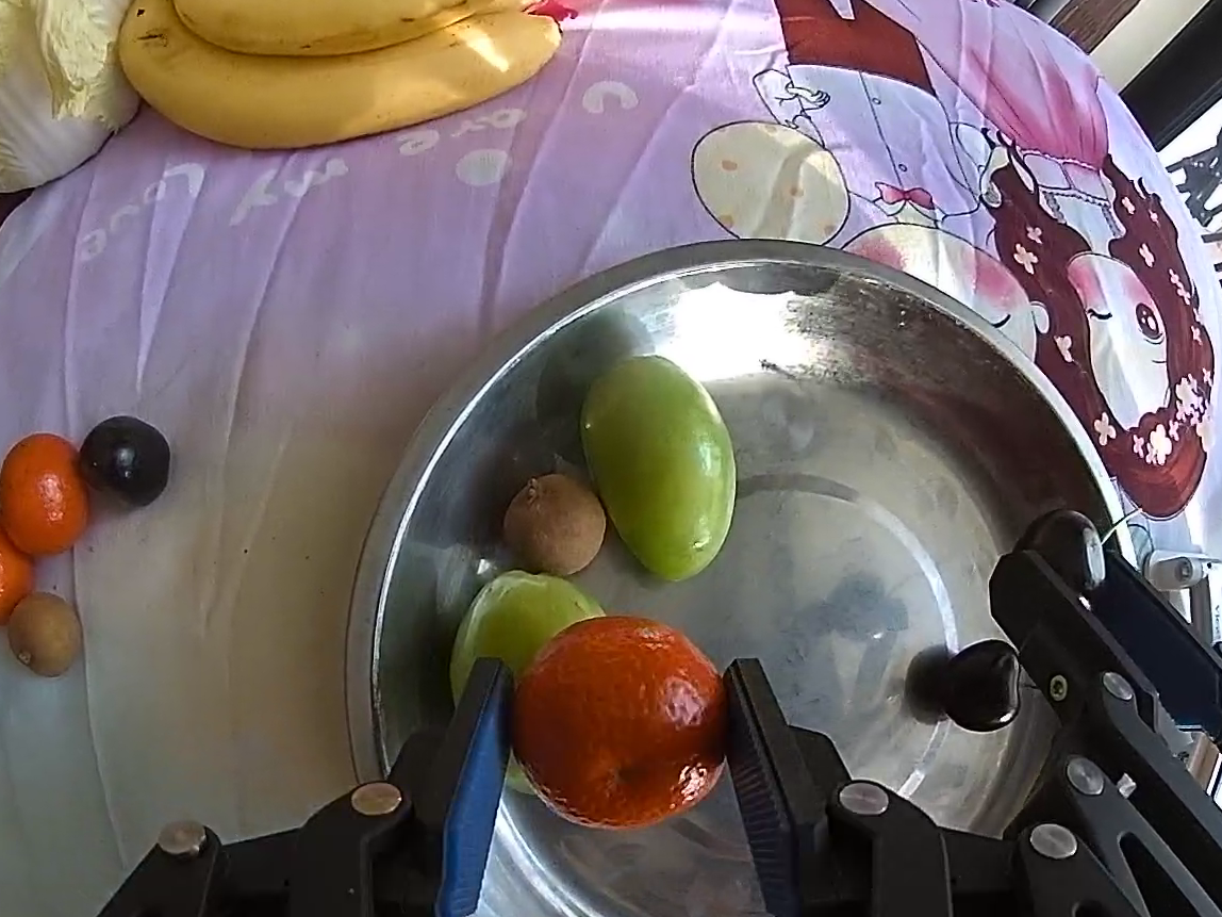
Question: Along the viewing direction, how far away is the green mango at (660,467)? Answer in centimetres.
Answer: Roughly 15.4 centimetres.

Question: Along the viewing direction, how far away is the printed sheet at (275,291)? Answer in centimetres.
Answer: Roughly 17.8 centimetres.

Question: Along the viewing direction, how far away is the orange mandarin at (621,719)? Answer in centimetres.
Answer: Roughly 10.2 centimetres.

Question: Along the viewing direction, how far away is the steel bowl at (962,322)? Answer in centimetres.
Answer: Roughly 17.3 centimetres.

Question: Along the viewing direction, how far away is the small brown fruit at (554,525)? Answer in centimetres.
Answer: Roughly 15.9 centimetres.

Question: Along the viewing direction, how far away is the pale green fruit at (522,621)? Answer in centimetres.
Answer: Roughly 14.2 centimetres.

